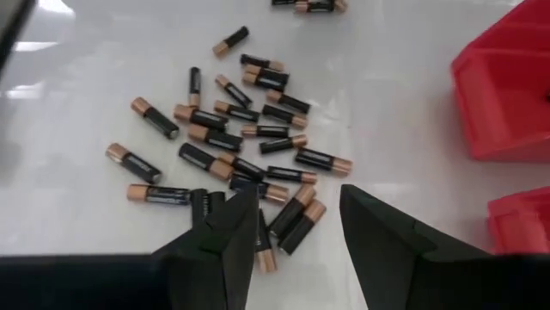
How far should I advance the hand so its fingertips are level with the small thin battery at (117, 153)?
The small thin battery at (117, 153) is 0.120 metres ahead.
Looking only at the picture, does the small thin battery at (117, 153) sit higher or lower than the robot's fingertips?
The small thin battery at (117, 153) is higher in the picture.
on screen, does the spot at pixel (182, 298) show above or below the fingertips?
The spot at pixel (182, 298) appears below the fingertips in the photo.
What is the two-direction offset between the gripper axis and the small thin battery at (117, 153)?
The sideways and vertical offset from the gripper's axis to the small thin battery at (117, 153) is 0.141 metres to the left and 0.026 metres down.
